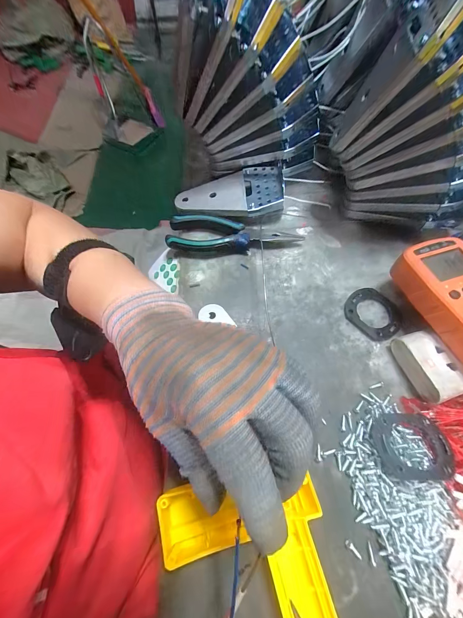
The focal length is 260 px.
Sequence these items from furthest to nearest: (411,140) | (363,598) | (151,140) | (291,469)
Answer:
1. (151,140)
2. (411,140)
3. (363,598)
4. (291,469)

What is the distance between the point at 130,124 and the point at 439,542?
2.097 meters

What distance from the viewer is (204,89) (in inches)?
10.59

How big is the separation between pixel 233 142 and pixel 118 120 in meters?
1.715

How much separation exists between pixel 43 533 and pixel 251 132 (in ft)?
1.323

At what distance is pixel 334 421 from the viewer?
0.236 m

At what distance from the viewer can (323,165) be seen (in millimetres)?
341

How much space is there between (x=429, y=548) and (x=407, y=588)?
0.033 metres

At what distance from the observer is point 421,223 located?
305 millimetres

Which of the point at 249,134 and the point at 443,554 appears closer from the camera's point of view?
the point at 443,554

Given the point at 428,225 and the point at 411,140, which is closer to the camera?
the point at 411,140

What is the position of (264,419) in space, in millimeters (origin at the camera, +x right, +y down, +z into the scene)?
(16, 52, 120)

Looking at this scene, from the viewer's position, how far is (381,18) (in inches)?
8.89

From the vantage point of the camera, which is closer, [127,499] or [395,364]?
[395,364]

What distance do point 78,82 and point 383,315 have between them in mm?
2231

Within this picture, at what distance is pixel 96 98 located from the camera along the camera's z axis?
150.5cm

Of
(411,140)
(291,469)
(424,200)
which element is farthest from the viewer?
(424,200)

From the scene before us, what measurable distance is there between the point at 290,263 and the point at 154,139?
1.566m

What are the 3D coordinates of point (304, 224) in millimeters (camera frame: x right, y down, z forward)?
(95, -110, 333)

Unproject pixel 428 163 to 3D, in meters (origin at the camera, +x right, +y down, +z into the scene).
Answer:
(0.192, -0.142, 0.250)

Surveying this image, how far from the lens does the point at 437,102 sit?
0.206 m

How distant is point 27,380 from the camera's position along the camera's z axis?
0.200m

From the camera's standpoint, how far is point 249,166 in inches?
13.32
